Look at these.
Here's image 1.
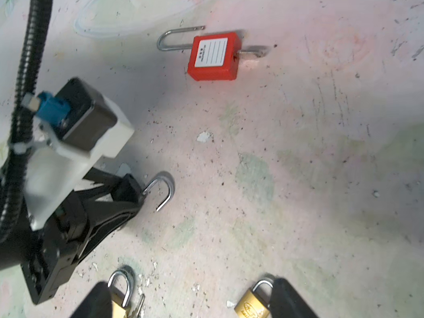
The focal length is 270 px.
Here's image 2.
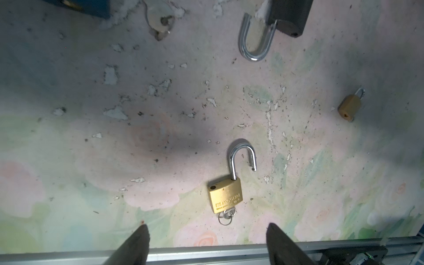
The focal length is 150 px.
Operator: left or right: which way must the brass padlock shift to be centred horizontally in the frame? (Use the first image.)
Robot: right
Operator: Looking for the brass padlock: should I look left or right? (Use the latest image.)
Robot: right
